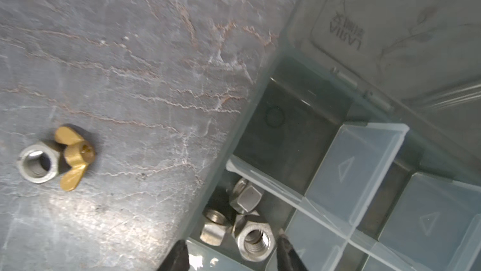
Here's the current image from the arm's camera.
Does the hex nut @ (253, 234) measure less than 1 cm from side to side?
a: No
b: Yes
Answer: a
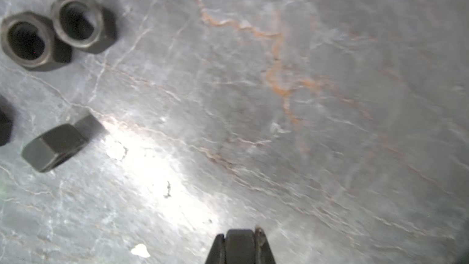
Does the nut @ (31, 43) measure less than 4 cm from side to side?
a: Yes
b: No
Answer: a
